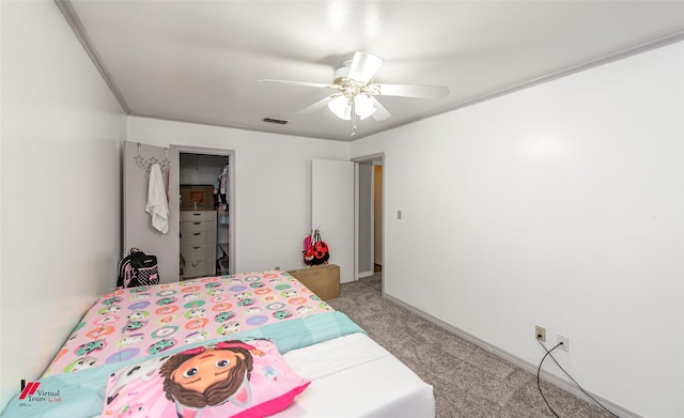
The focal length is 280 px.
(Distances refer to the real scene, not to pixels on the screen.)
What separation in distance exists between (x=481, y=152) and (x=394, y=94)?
1304mm

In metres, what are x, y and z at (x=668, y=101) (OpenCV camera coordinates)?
(1.94, -0.64, 1.67)

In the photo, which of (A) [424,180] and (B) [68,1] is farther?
(A) [424,180]

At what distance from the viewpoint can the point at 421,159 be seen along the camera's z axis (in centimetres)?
333

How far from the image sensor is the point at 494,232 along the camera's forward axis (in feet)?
8.50

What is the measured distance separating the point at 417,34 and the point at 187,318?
7.51 feet

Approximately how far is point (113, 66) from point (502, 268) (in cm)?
355

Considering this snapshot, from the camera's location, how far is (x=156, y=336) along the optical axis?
1624 millimetres

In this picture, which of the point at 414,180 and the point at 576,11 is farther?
the point at 414,180

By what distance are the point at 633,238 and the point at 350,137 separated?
3.46 meters

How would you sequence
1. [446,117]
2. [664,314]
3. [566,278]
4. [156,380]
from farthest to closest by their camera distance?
[446,117] → [566,278] → [664,314] → [156,380]

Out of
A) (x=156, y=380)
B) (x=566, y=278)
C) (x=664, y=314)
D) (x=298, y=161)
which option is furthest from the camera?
(x=298, y=161)

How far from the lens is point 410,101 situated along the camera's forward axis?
108 inches

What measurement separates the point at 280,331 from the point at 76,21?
6.81 ft

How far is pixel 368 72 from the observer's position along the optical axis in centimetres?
169

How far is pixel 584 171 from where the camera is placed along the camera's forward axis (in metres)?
2.01

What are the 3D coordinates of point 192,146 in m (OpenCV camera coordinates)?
(-1.90, -0.79, 3.58)

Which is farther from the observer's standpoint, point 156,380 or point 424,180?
point 424,180

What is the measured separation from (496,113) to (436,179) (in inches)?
34.1

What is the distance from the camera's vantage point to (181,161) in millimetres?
5078

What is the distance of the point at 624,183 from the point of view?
1833 mm

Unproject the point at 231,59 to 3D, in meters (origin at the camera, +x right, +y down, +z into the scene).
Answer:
(-0.77, -1.05, 1.97)

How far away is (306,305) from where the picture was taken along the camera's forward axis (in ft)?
6.79
